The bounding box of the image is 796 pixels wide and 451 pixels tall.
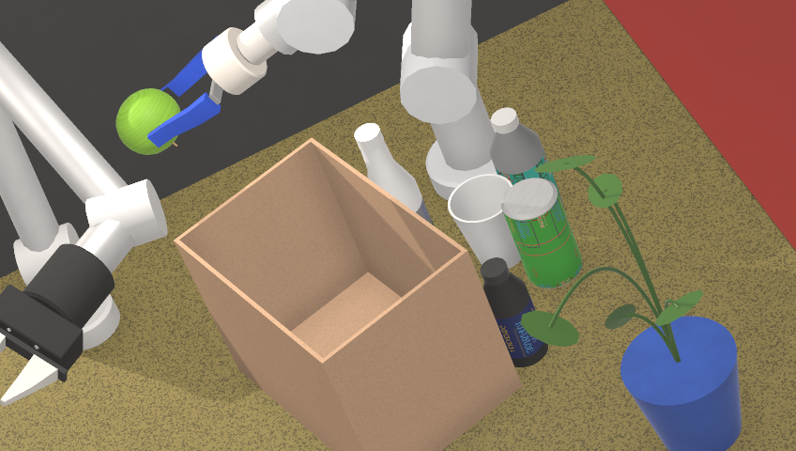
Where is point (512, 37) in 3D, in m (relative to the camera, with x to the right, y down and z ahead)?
(0.147, -0.240, 3.429)

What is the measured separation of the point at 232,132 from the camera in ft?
11.74

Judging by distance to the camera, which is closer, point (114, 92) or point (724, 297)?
point (724, 297)

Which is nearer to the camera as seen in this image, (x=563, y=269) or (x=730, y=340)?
(x=730, y=340)

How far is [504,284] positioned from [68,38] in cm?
77.1

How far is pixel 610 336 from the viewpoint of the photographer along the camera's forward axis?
300.4 cm

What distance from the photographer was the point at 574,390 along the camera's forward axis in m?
2.96

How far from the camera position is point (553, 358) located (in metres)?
3.01

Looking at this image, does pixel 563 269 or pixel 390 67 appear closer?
pixel 563 269

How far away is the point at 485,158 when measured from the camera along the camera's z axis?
126.53 inches

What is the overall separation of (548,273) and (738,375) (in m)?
0.34

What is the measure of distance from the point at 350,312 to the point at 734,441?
534mm

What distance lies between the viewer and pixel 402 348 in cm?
285.2

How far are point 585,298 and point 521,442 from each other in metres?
0.21

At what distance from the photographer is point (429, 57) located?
3.10 m

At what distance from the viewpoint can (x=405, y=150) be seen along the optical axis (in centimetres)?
333.5

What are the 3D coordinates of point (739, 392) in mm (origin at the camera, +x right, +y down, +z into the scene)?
(358, 175, 2815)
